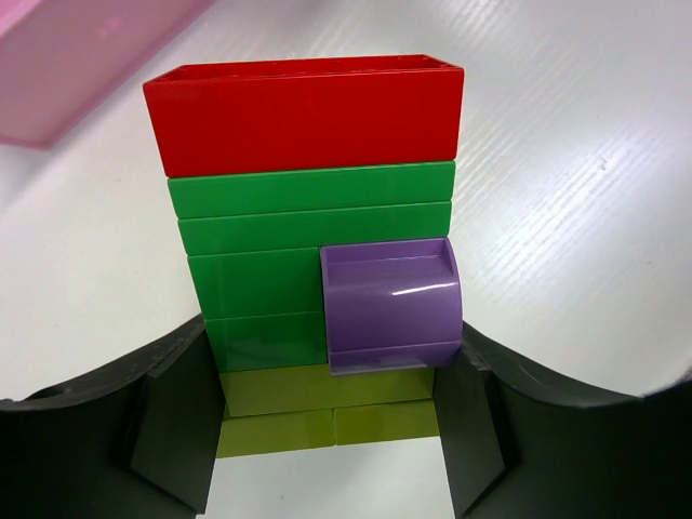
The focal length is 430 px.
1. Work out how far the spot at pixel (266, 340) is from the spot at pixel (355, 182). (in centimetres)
approx. 5.0 cm
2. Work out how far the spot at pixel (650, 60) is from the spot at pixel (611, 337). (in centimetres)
approx. 15.3 cm
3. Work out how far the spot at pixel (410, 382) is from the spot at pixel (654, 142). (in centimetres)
approx. 20.7 cm
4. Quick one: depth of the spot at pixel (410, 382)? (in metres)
approx. 0.127 m
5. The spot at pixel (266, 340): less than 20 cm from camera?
yes
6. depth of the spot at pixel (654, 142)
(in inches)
approx. 9.0 in
